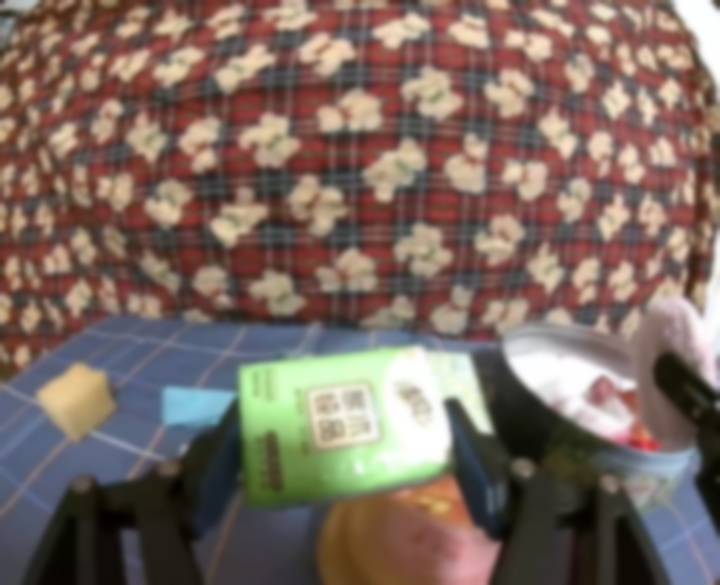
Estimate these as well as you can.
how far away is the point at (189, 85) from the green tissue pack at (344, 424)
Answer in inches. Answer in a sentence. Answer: The real-world distance between the green tissue pack at (344, 424) and the point at (189, 85) is approximately 18.1 inches.
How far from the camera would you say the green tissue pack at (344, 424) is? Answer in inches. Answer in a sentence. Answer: The distance from the camera to the green tissue pack at (344, 424) comes out to 3.7 inches.
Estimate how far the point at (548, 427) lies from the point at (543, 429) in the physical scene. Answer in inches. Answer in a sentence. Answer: The vector from the point at (543, 429) to the point at (548, 427) has a length of 0.2 inches.
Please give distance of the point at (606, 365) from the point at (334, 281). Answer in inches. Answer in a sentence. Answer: The distance separating the point at (606, 365) and the point at (334, 281) is roughly 15.9 inches.
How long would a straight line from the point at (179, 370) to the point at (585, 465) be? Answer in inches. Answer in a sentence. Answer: The segment joining the point at (179, 370) and the point at (585, 465) has a length of 15.6 inches.
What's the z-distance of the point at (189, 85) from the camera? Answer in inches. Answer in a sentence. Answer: The point at (189, 85) sits 12.9 inches from the camera.
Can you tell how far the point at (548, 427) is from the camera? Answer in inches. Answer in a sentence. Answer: Measured from the camera, the point at (548, 427) is 7.4 inches away.
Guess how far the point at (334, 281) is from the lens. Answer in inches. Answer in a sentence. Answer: The photo places the point at (334, 281) at a depth of 16.8 inches.
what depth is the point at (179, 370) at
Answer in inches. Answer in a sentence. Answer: The point at (179, 370) appears at a camera distance of 12.5 inches.
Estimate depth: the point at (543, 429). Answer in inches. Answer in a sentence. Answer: The depth of the point at (543, 429) is 7.6 inches.
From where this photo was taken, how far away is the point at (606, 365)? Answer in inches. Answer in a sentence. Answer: Measured from the camera, the point at (606, 365) is 13.7 inches away.
